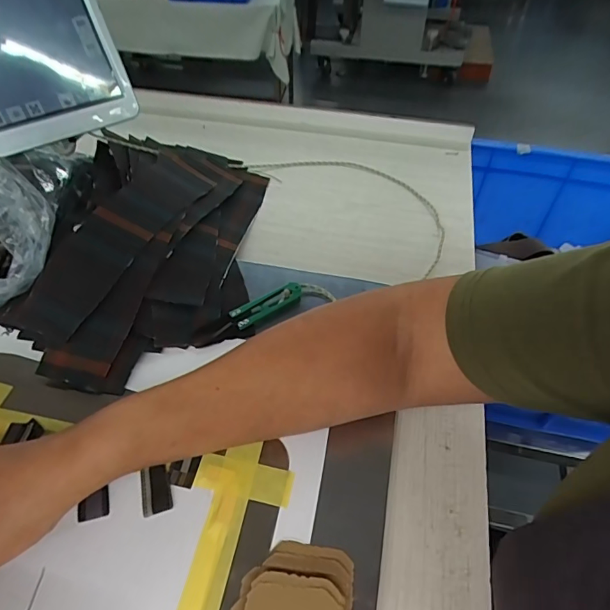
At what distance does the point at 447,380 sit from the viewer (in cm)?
29.8

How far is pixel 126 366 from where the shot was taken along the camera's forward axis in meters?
0.366

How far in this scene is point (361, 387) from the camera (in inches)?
11.93

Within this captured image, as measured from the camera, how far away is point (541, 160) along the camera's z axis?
2.148 ft

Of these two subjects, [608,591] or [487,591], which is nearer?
[608,591]

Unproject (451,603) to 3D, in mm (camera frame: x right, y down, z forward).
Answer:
(90, 183, 277)

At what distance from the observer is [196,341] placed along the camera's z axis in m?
0.386

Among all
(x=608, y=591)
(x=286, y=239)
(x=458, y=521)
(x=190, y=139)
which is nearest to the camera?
(x=608, y=591)

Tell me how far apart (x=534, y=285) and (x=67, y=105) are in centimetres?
45.4

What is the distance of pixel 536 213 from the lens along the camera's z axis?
703 millimetres

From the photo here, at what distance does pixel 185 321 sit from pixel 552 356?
0.280 metres

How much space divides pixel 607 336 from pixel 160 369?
310mm

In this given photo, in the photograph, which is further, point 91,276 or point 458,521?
point 91,276

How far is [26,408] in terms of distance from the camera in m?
0.349

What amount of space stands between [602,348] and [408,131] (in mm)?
493

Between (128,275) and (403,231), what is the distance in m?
0.296

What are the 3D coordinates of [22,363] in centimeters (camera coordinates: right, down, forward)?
(-23.3, 4.8, 37.3)

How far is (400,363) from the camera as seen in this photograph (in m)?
0.309

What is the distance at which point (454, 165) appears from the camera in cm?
60.2

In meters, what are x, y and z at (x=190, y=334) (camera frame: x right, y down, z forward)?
(-0.098, 0.025, 0.387)

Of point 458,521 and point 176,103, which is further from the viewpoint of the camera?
point 176,103

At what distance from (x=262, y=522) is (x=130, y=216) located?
0.294m

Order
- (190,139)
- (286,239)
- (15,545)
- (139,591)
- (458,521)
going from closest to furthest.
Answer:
(15,545), (139,591), (458,521), (286,239), (190,139)
